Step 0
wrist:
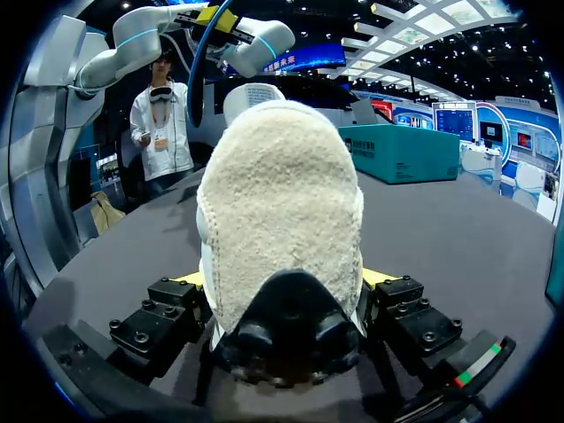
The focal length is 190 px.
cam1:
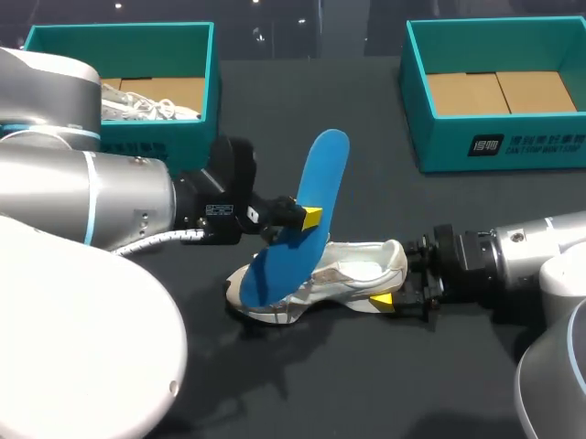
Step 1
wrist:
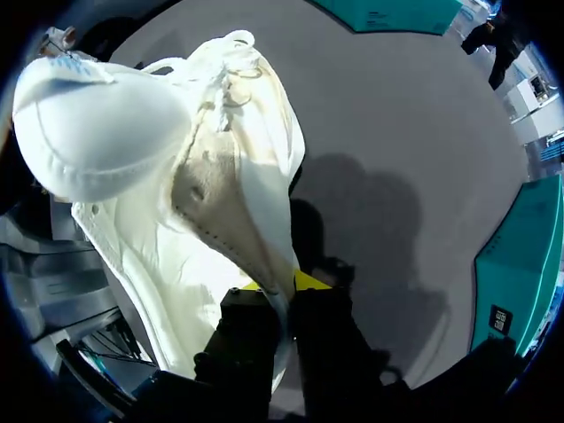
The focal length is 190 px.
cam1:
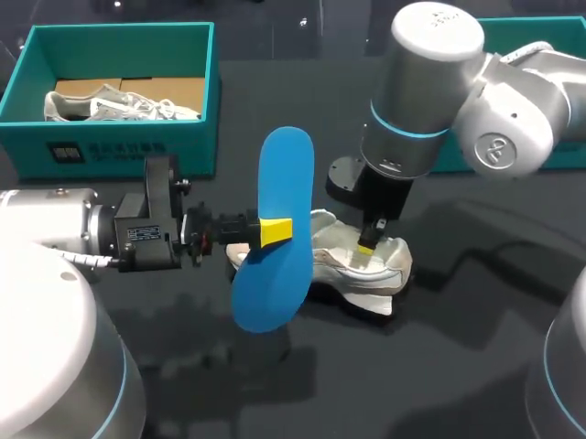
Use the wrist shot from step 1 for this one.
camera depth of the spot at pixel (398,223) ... 0.18 m
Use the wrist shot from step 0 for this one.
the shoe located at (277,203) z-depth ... 0.07 m
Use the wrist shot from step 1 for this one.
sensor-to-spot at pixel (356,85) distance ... 0.19 m
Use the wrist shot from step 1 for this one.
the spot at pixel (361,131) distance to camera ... 0.19 m
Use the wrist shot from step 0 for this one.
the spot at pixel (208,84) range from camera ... 2.12 m
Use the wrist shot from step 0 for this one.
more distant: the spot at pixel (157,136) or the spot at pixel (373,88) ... The spot at pixel (373,88)
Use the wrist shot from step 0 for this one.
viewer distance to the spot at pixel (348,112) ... 2.34 m
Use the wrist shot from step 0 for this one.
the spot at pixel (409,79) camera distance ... 4.38 m
